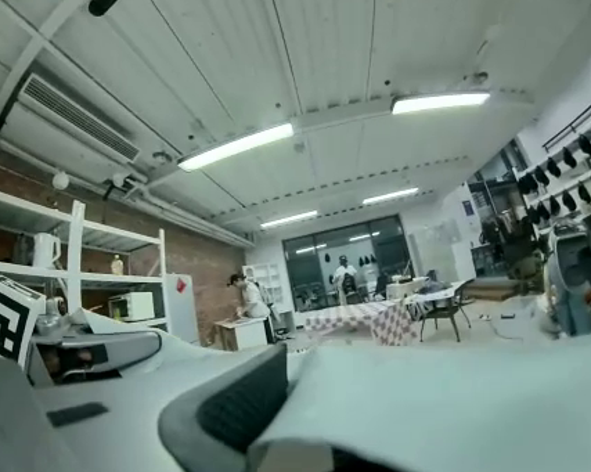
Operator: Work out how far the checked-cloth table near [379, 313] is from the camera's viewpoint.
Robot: 1.52 m.
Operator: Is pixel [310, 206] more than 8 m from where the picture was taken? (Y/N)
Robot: N.
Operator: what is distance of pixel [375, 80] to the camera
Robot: 1.76 m.
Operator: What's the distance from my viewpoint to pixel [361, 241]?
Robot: 4.62 m.
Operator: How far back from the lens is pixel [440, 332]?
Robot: 2.42 m.
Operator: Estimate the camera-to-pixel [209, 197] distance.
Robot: 3.54 m.
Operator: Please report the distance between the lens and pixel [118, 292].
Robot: 1.99 m.
